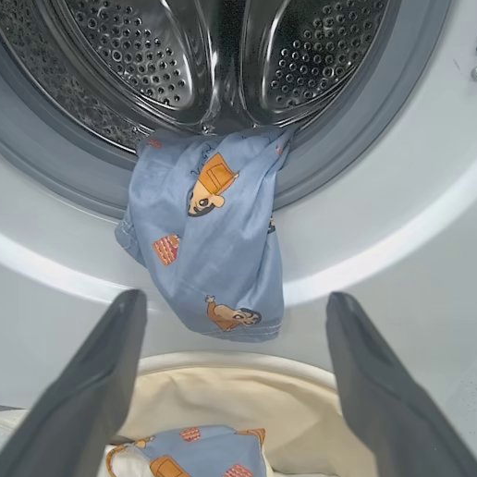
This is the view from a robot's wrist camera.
Prompt: Tell me the distance from the viewpoint to the light blue garment at column 193, row 231.
1. 502 millimeters 2. 206 millimeters 3. 785 millimeters 4. 321 millimeters
Response: 4

Prompt: the light blue garment at column 193, row 231 how wide
1. 76 millimeters 2. 184 millimeters 3. 119 millimeters
Response: 3

